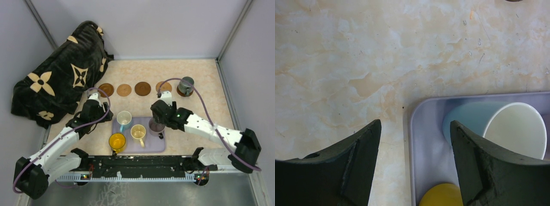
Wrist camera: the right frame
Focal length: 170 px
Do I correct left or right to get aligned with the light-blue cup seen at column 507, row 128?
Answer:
right
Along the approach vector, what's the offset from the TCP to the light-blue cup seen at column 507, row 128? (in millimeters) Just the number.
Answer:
28
